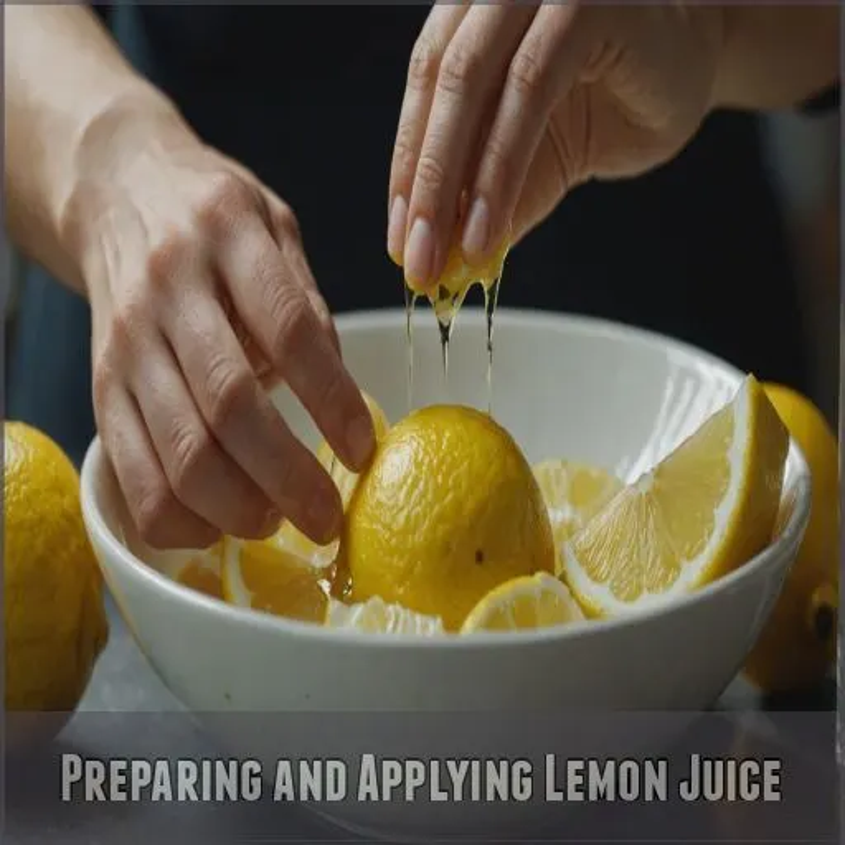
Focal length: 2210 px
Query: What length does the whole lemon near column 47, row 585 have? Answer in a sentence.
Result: The longest visible dimension of the whole lemon near column 47, row 585 is 3.6 in.
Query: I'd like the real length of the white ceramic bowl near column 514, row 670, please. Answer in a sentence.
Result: A ruler laid along the white ceramic bowl near column 514, row 670 would read about 7.6 in.
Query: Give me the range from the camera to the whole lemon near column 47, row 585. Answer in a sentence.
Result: In camera coordinates, the whole lemon near column 47, row 585 has a depth of 26.5 in.
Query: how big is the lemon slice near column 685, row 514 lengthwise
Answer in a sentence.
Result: In the real world, the longest dimension of the lemon slice near column 685, row 514 is about 3.2 in.
